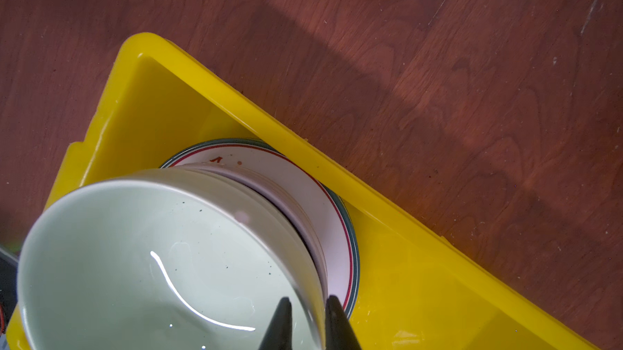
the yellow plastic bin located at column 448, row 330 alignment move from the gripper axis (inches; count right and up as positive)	(6, -6)
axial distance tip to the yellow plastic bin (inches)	3
